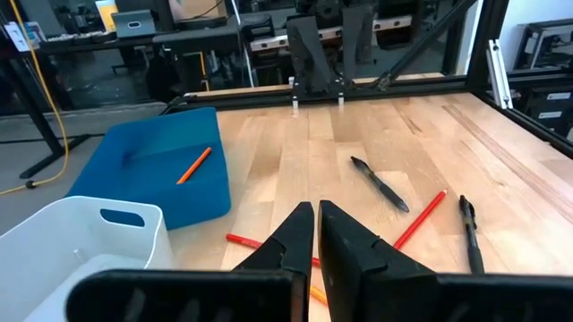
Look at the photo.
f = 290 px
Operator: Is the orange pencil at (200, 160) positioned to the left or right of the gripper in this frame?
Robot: Left
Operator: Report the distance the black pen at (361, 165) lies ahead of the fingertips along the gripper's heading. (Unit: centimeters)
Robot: 31.2 centimeters
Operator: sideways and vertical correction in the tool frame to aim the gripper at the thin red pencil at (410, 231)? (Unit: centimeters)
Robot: Right by 12.3 centimeters; down by 12.4 centimeters
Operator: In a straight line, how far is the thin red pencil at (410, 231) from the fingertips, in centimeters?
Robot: 25.0 centimeters
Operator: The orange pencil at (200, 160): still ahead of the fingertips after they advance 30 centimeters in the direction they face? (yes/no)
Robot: Yes
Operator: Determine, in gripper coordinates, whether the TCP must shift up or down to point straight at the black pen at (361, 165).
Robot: Down
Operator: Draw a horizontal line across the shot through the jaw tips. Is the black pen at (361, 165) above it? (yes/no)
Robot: Yes
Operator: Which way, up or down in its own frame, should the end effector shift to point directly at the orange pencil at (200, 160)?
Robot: Down
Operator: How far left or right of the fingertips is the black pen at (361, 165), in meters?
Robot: Right by 0.097 meters
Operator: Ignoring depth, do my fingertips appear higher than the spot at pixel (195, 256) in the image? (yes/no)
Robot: Yes
